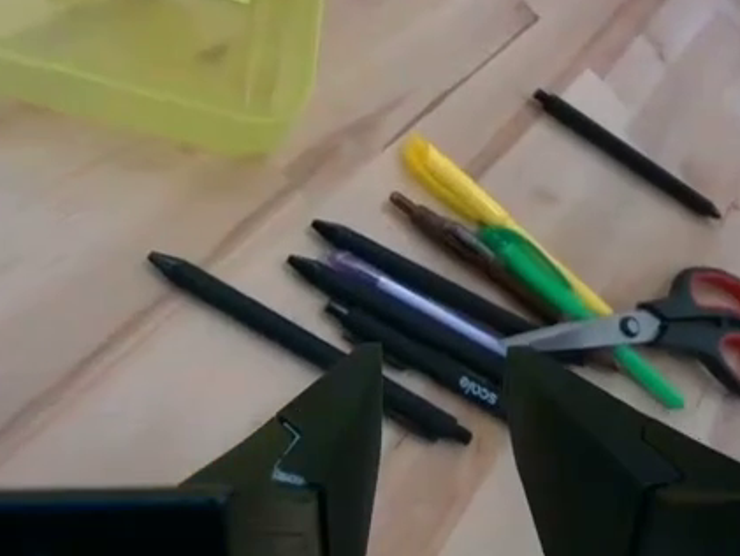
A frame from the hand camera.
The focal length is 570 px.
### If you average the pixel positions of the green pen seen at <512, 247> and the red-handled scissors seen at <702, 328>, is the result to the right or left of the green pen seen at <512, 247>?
right

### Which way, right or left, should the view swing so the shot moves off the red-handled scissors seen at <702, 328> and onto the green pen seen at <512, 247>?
left

